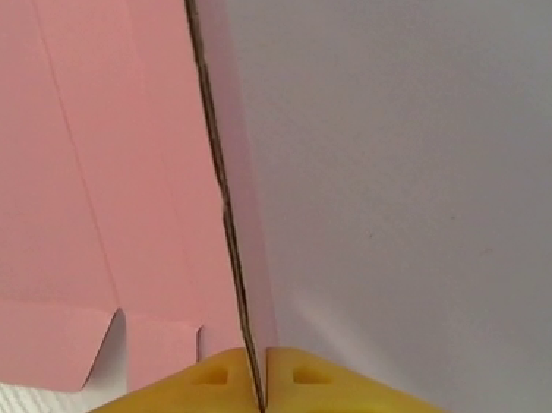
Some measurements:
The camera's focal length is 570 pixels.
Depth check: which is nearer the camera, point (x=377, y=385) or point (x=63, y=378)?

Point (x=377, y=385).

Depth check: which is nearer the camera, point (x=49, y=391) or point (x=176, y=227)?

Point (x=176, y=227).

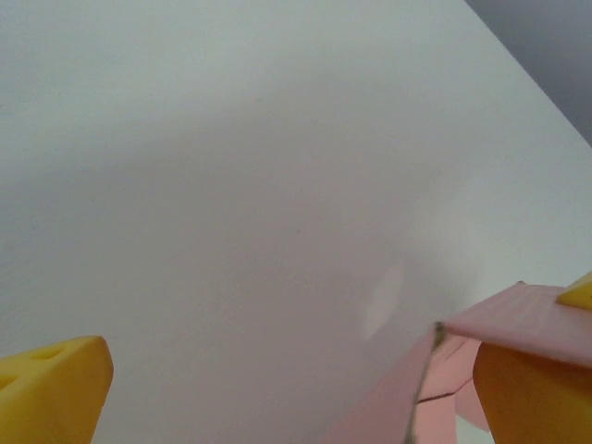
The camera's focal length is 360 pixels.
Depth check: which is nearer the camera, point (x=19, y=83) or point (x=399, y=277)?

Point (x=19, y=83).

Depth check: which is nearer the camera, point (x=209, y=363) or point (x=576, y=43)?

Point (x=209, y=363).

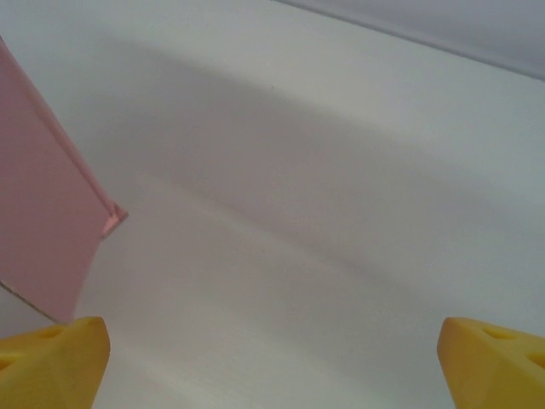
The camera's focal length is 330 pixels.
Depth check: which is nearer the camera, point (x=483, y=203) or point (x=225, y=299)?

Point (x=225, y=299).

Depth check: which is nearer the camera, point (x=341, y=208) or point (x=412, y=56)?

Point (x=341, y=208).

